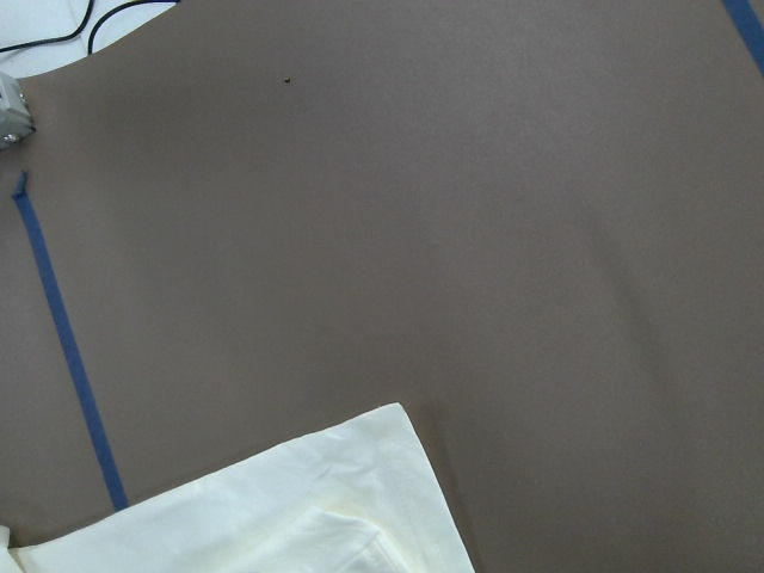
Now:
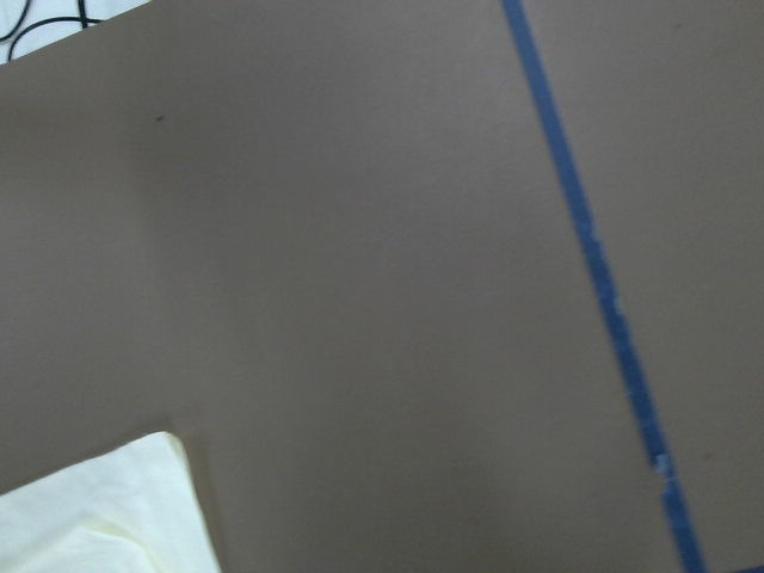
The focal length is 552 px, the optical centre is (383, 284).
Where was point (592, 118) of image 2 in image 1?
out of view
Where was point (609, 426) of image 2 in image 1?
out of view
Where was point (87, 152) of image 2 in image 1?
[214, 128]
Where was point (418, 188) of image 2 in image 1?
[599, 111]
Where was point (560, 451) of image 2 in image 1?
out of view
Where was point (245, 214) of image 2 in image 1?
[402, 169]
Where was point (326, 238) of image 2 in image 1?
[500, 181]
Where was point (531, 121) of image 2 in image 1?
[723, 18]
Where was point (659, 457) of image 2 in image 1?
out of view
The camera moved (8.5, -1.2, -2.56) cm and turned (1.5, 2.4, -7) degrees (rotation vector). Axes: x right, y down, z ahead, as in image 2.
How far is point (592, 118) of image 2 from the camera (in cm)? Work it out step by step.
Match in image 1: out of view, so can't triangulate
Estimated depth ≈ 29.1 cm
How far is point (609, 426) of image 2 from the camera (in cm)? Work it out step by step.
Match in image 1: out of view, so can't triangulate
Estimated depth ≈ 27.1 cm
